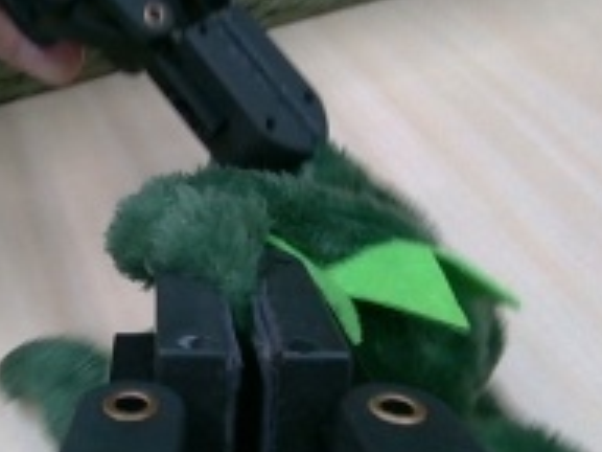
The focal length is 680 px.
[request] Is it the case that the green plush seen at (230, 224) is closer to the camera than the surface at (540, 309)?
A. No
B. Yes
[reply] B
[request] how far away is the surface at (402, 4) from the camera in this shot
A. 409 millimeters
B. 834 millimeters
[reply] A
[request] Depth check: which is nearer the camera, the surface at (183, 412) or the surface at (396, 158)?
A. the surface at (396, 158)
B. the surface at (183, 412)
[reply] B
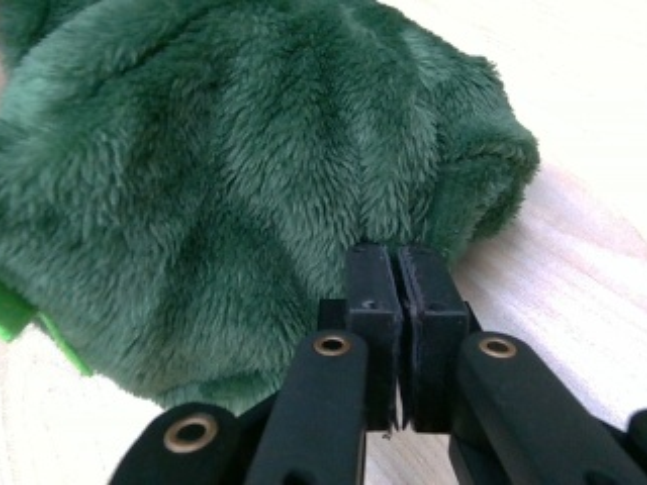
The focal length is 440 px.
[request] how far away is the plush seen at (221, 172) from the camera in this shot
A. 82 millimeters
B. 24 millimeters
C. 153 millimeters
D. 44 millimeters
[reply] A
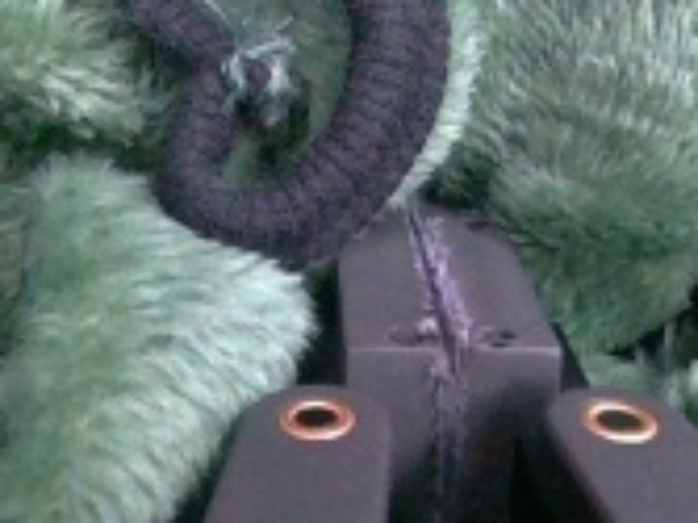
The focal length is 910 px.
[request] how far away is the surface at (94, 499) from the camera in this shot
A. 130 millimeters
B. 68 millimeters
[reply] B
